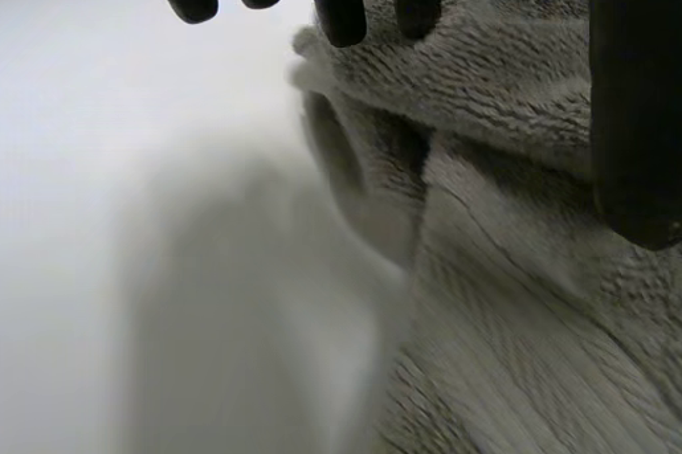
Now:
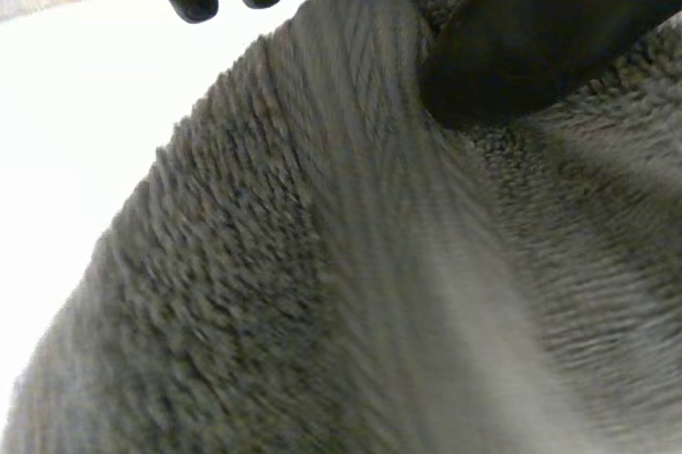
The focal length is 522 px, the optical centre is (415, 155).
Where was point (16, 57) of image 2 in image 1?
[13, 10]
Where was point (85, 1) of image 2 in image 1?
out of view
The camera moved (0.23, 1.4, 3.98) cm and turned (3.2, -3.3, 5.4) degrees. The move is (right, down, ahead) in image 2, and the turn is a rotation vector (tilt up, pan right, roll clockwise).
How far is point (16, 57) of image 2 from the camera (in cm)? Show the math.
In image 1: (13, 10)
Lens distortion: small
Corrected for the turn = (13, 10) rotated by (-3.2, 3.3, -5.4) degrees = (53, 81)
Disparity in x = 53 − 16 = 37 px
Pixels from centre = 53 − 415 = -362 px
Depth = (focal length × move right − pixels from centre × move ahead) ÷ disparity = (522 × 0.23 − (-362) × 3.98) ÷ 37 = (120.06 − (-1440.76)) ÷ 37 = 1560.82 ÷ 37 = 42.2 cm
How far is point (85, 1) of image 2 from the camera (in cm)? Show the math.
In image 1: out of view, so can't triangulate
Estimated depth ≈ 57.7 cm
